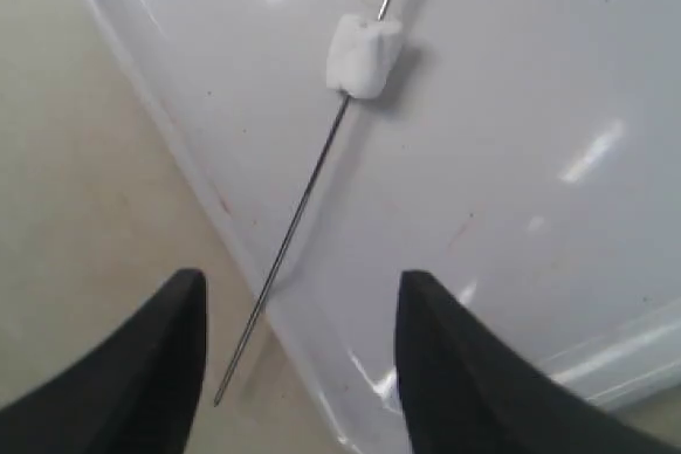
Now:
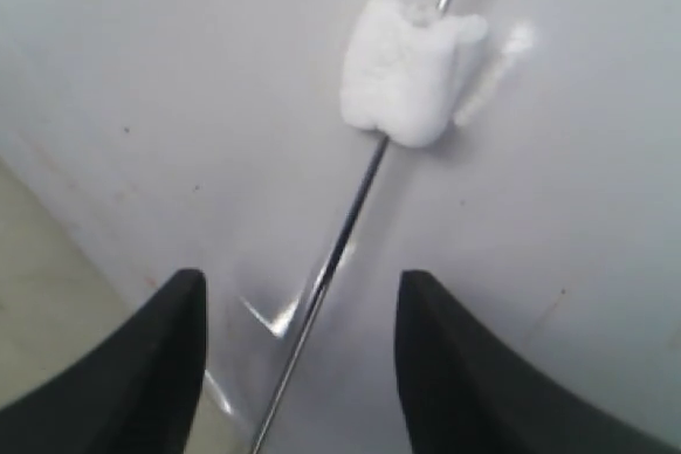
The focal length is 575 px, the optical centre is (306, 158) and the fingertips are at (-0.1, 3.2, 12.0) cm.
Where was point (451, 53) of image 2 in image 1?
[376, 39]
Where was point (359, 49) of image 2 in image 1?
[335, 44]
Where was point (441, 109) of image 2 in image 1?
[374, 72]
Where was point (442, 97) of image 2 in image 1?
[375, 65]
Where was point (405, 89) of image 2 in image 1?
[354, 62]
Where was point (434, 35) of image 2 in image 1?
[369, 30]
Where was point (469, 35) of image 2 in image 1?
[388, 30]
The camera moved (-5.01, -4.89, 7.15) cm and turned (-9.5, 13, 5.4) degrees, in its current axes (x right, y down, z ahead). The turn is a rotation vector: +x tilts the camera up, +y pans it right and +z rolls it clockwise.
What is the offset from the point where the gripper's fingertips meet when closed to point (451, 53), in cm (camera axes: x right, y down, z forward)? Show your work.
Match in image 1: (376, 39)
Lens distortion: small
Without the rotation = (376, 39) rotated by (9.5, -13, -5.4) degrees = (228, -65)
Disparity in x = 228 - 451 = -223 px
Pixels from centre = 228 - 306 = -78 px
Depth = (focal length · move right - pixels from centre · move ahead) / disparity = (575 · (-5.01) - (-78) · 7.15) / (-223) = (-2880.75 - (-557.7)) / (-223) = -2323.05 / (-223) = 10.4 cm
Right of the camera = (x - centre x) · depth / focal length = (451 - 306) · 10.4 / 575 = 2.6 cm
Down from the camera = (y - centre y) · depth / focal length = (53 - 158) · 10.4 / 575 = -1.9 cm
From the fingertips = (right, down, depth) - fingertips = (2.6, -1.9, 10.4) - (-0.1, 3.2, 12.0) = (2.7, -5.1, -1.6) cm
If I closed now, would that point be between the fingertips? no
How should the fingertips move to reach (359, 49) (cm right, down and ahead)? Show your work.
Match in image 1: (335, 44)
Lens distortion: small
Without the rotation = (335, 44) rotated by (9.5, -13, -5.4) degrees = (185, -59)
Disparity in x = 185 - 359 = -174 px
Pixels from centre = 185 - 306 = -121 px
Depth = (focal length · move right - pixels from centre · move ahead) / disparity = (575 · (-5.01) - (-121) · 7.15) / (-174) = (-2880.75 - (-865.15)) / (-174) = -2015.6 / (-174) = 11.6 cm
Right of the camera = (x - centre x) · depth / focal length = (359 - 306) · 11.6 / 575 = 1.1 cm
Down from the camera = (y - centre y) · depth / focal length = (49 - 158) · 11.6 / 575 = -2.2 cm
From the fingertips = (right, down, depth) - fingertips = (1.1, -2.2, 11.6) - (-0.1, 3.2, 12.0) = (1.2, -5.4, -0.4) cm
If I closed now, would that point be between the fingertips? no
